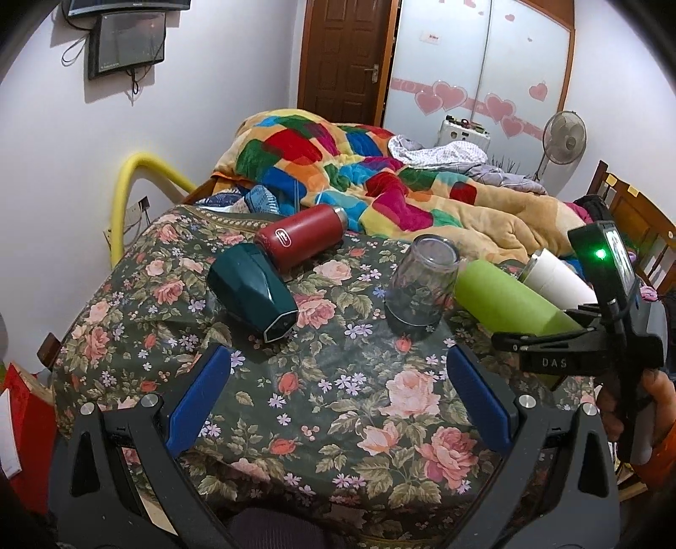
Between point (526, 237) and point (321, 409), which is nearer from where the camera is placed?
point (321, 409)

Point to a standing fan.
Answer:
(564, 139)

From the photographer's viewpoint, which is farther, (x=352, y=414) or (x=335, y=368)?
(x=335, y=368)

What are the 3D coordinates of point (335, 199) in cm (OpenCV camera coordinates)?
(-0.8, -16.9, 59.5)

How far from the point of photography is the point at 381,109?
5.652 feet

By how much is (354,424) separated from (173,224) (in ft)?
1.603

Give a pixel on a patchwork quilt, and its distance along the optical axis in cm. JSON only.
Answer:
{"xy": [338, 169], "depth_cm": 77.4}

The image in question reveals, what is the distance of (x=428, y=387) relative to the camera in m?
0.224

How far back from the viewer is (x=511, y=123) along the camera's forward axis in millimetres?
1483

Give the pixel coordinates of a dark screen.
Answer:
[127,42]

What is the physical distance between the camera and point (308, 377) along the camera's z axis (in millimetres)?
227

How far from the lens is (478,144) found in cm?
143.8

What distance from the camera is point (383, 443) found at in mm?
185

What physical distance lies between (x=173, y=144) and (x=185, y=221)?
97.5 centimetres

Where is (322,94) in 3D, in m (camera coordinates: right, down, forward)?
(-0.168, -1.815, 2.203)

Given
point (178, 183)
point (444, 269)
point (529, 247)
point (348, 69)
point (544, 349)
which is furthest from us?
point (348, 69)

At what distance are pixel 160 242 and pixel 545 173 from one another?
8.274 feet

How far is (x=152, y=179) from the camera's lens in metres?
1.001

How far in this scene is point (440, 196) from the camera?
71.8 centimetres

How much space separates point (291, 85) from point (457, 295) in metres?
2.829
